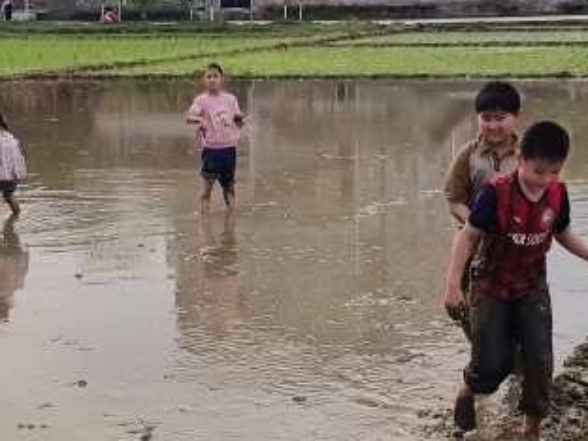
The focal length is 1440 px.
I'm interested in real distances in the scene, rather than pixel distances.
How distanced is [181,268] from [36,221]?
273 cm

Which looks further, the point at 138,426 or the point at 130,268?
the point at 130,268

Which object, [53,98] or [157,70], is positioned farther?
[157,70]

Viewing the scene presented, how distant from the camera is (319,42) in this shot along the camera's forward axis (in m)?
41.0

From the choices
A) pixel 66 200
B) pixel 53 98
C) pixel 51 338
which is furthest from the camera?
pixel 53 98

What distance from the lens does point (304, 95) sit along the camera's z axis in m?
26.4

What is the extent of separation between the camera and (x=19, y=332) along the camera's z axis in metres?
9.23

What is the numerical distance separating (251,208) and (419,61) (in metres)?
19.7

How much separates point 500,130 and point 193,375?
7.50 ft

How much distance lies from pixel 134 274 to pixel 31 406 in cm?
343

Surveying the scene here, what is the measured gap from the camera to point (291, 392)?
7710 millimetres

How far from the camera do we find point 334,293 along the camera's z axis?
10.1 m

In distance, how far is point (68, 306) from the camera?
32.6ft

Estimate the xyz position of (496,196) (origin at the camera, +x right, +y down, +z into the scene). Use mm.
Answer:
(886, -103, 6356)

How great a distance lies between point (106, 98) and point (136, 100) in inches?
30.4

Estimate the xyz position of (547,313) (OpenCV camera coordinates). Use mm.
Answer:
(1152, 425, 6594)

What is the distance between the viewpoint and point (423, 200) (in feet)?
45.9

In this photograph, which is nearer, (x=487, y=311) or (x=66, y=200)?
(x=487, y=311)

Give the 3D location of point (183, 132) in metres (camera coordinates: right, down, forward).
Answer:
(-1.58, -1.25, 20.62)

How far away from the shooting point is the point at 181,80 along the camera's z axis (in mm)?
30261

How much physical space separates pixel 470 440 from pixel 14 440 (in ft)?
7.27

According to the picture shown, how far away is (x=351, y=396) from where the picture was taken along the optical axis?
300 inches

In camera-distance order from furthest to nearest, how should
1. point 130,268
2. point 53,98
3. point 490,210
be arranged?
point 53,98, point 130,268, point 490,210
